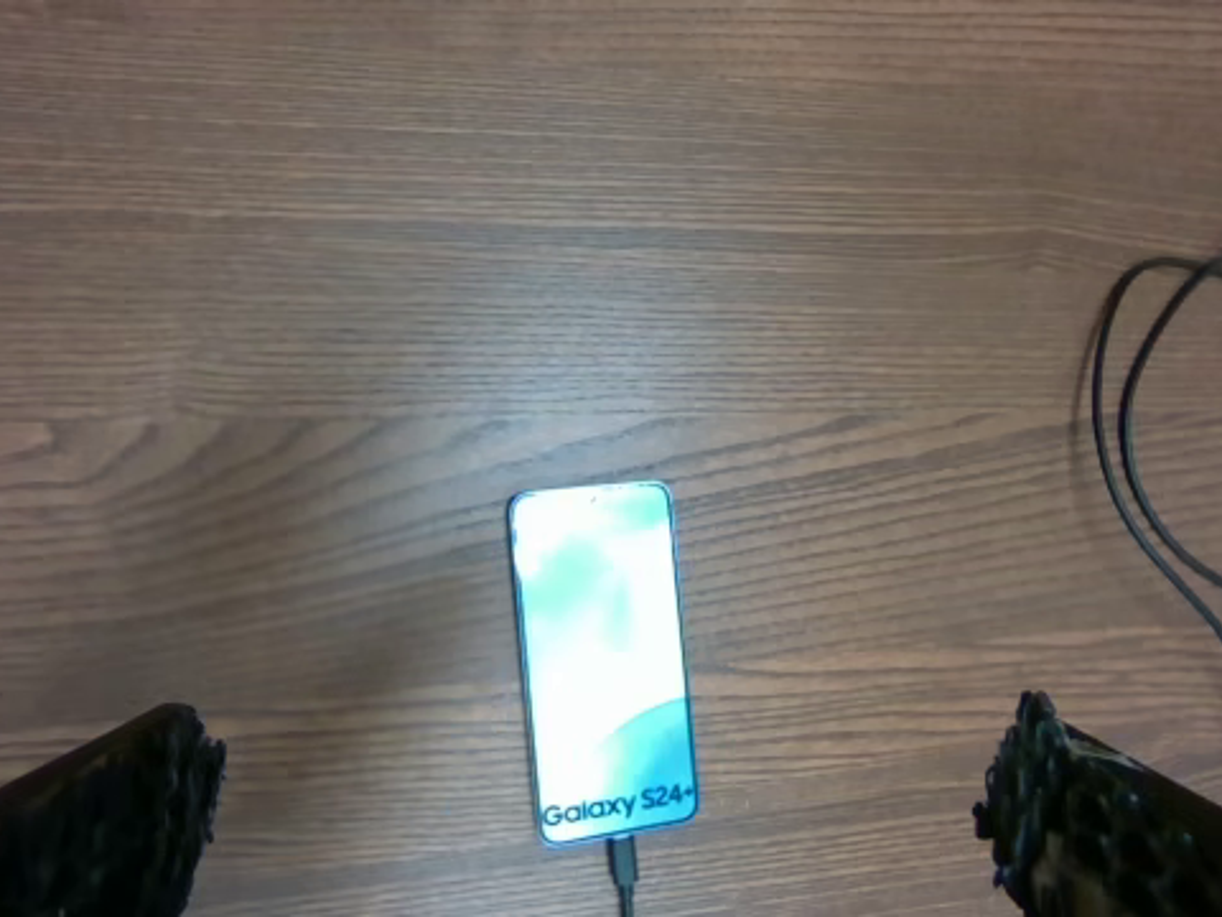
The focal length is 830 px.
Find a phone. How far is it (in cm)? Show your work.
Location: (594, 533)
Opposite edges: (588, 488), (619, 833)
Apparent size = √((619 − 588)² + (833 − 488)²) = 346 px
Physical size ≈ 15.6 cm
Depth = focal length × physical size ÷ apparent size = 830 × 15.6 ÷ 346 = 37.4 cm
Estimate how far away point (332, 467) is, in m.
0.36
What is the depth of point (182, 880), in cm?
9.1
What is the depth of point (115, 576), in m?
0.34
